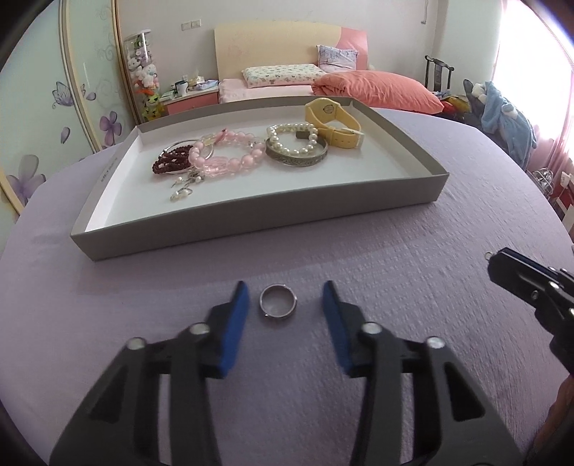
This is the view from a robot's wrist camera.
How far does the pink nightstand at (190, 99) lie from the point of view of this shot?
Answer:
The depth is 55.3 in.
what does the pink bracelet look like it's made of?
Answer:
it seems to be made of pink beads.
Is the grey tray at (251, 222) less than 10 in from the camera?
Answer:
Yep.
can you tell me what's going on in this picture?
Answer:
a robot gripper is over a table holding a small pale round object and a shallow open tray of jewelry, with a bedroom in the background.
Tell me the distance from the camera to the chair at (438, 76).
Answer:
Depth: 58.9 in.
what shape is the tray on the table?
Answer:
rectangular, with low sides
